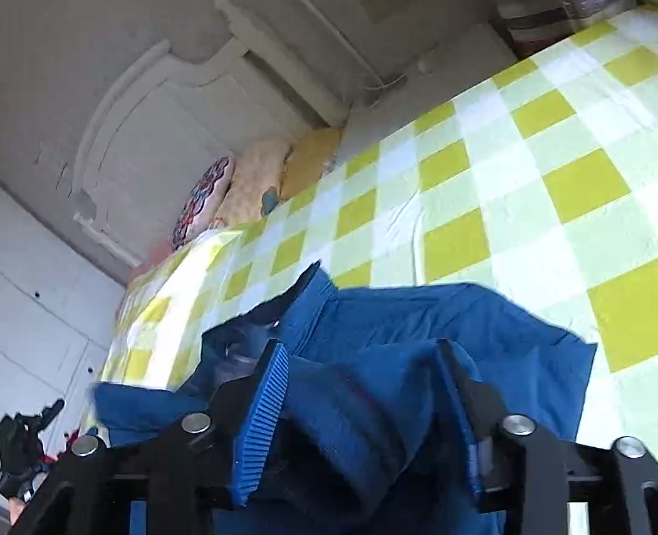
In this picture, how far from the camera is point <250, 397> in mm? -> 88 mm
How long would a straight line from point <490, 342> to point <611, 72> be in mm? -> 268 mm
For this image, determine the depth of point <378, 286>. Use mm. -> 315 mm
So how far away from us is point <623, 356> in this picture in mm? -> 143 mm
